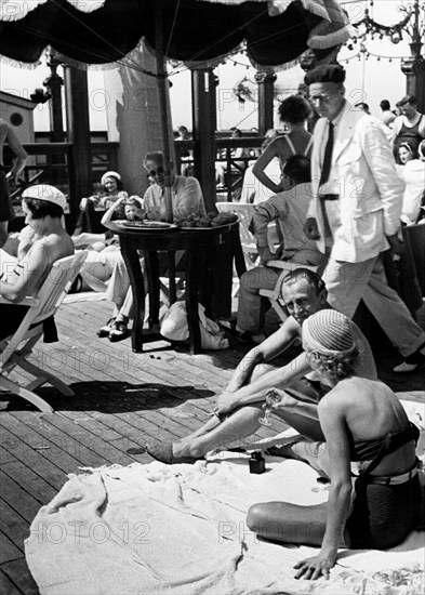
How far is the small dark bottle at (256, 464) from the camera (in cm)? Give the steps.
Opposite edges: (257, 451), (257, 474)
Actual size ~ 11.4 cm
Apparent size = 474 - 451 = 23 px
Focal length ~ 900 px
Distance from the camera = focal length * actual size / apparent size = 900 * 11.4 / 23 = 446.1 cm
